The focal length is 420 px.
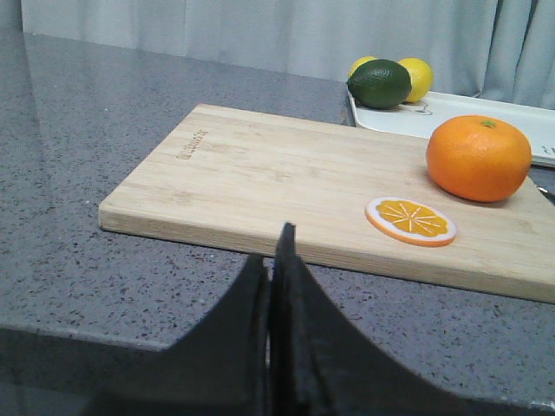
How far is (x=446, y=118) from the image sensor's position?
23.92 inches

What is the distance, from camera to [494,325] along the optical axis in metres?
0.229

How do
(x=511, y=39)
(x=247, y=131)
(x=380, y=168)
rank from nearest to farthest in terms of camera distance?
1. (x=380, y=168)
2. (x=247, y=131)
3. (x=511, y=39)

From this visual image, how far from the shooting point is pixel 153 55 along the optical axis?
75.1cm

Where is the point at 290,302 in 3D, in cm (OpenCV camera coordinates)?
(0.3, 2.5, 9.5)

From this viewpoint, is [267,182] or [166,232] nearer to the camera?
[166,232]

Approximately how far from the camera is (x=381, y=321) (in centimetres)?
22.0

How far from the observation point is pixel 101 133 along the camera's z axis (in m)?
0.395

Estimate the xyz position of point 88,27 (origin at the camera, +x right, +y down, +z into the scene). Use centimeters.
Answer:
(-33.5, -28.6, 75.9)

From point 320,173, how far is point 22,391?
9.18 inches

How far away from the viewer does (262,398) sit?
7.5 cm

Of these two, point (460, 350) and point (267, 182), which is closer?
point (460, 350)

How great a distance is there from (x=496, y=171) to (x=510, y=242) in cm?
5.4

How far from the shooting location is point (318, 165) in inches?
13.90

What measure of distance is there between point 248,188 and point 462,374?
0.559 ft

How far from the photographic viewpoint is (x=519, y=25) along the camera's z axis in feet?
2.272

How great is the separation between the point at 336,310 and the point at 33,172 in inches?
11.57

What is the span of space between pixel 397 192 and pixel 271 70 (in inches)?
19.63

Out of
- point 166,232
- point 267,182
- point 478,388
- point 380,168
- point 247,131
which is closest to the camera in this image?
point 478,388

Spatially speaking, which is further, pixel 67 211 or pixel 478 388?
pixel 67 211

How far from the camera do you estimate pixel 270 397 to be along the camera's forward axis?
0.103 meters

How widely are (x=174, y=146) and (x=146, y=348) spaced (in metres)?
0.194

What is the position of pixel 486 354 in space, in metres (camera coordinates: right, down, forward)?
(0.101, 0.081, 0.209)
